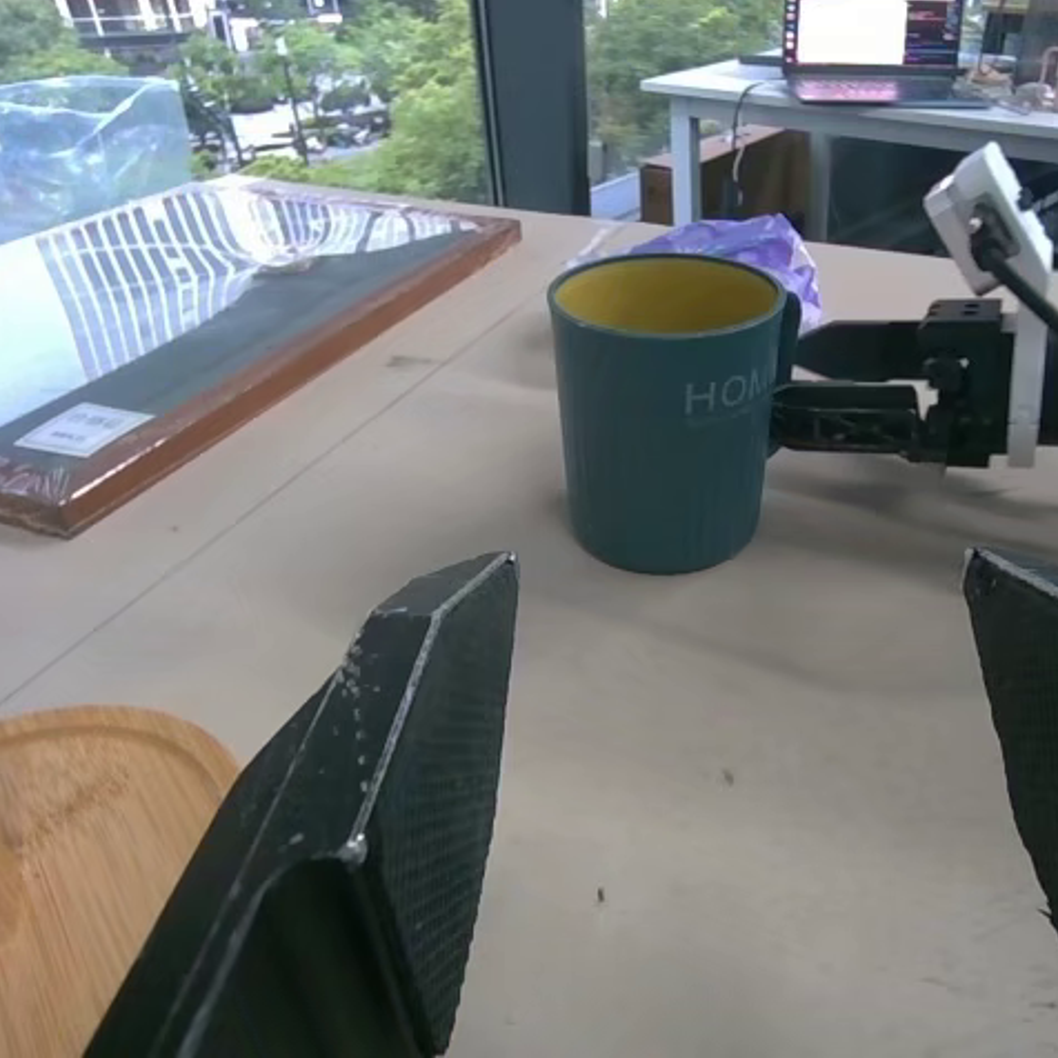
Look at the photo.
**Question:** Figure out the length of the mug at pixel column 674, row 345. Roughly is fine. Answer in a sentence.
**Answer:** The longest visible dimension of the mug at pixel column 674, row 345 is 12 cm.

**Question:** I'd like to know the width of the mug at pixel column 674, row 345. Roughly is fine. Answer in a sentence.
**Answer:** Side to side, the width of the mug at pixel column 674, row 345 is about 7 cm.

